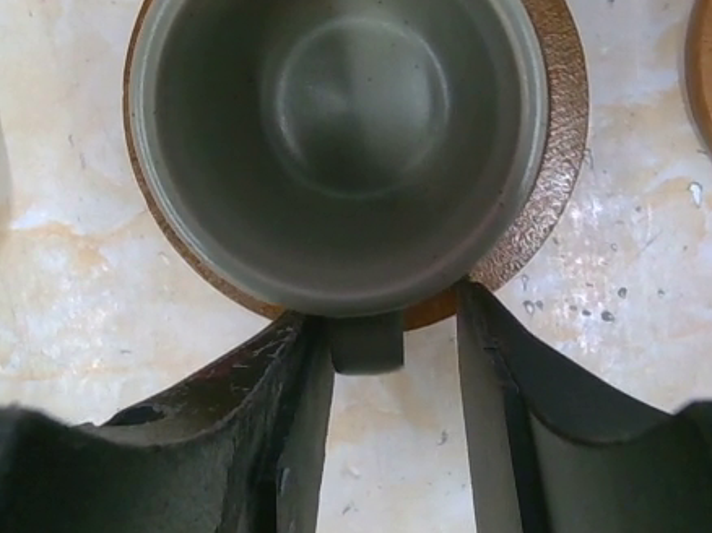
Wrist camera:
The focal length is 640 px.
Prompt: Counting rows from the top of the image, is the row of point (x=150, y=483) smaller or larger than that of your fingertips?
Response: larger

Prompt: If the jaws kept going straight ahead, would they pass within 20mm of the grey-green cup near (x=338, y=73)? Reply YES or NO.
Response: NO

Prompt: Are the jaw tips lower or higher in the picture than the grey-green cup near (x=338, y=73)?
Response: lower

